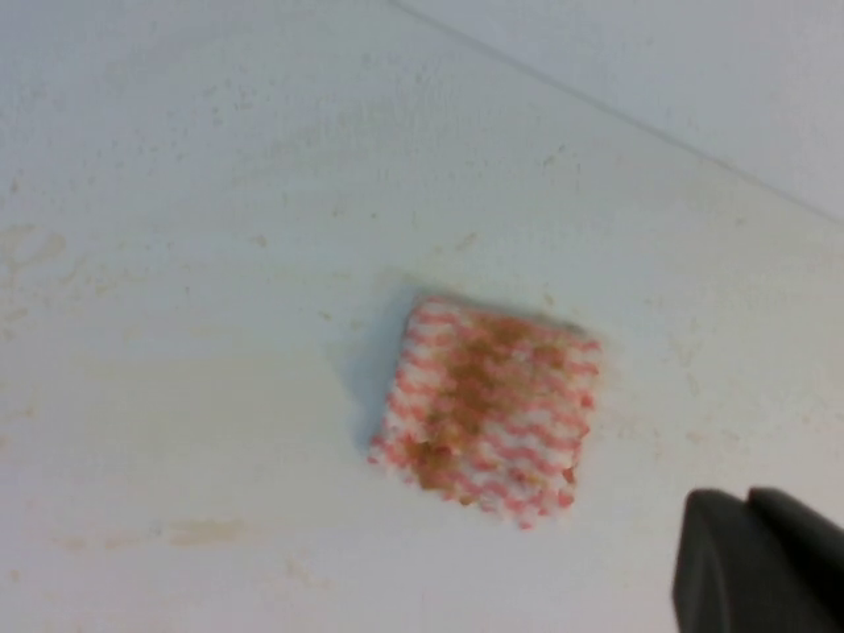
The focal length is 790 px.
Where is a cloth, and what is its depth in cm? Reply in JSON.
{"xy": [488, 405], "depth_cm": 43.7}
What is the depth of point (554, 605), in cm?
41.4
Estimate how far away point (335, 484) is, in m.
0.44
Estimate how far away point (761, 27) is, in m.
0.40
